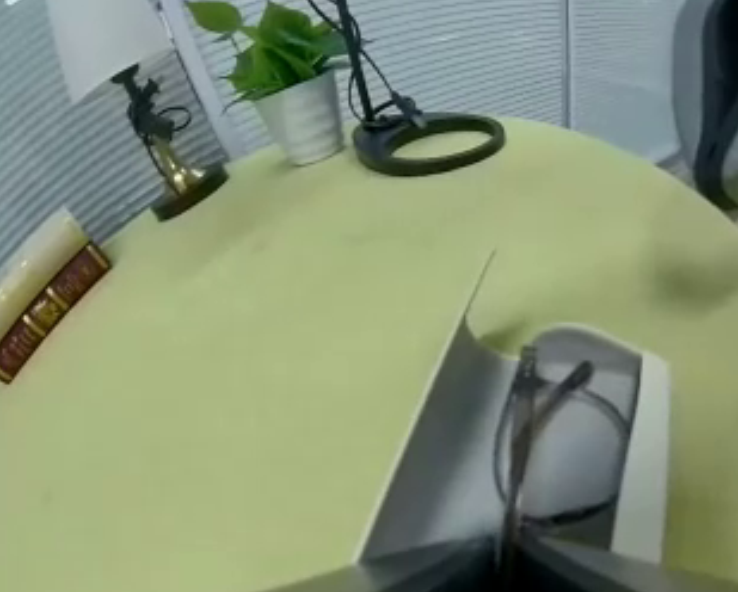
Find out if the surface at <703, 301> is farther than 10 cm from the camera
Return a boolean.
True
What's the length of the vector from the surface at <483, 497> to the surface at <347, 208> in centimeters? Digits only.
27.8
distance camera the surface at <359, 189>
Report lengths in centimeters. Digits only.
36.5
